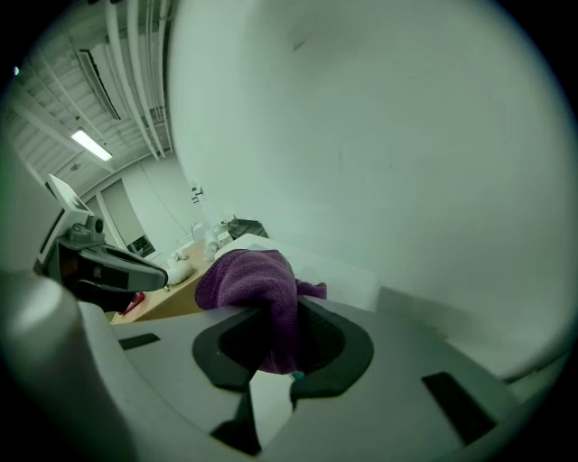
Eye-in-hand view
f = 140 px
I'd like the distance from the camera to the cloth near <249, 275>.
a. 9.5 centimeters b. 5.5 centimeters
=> a. 9.5 centimeters
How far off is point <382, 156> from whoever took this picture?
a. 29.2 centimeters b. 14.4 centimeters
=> b. 14.4 centimeters
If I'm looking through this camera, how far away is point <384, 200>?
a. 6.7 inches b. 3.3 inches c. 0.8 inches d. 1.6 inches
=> a. 6.7 inches
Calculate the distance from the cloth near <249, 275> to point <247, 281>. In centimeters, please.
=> 0.5 centimeters
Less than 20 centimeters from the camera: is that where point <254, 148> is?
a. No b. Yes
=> a. No
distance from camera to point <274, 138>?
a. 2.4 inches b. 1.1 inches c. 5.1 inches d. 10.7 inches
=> d. 10.7 inches
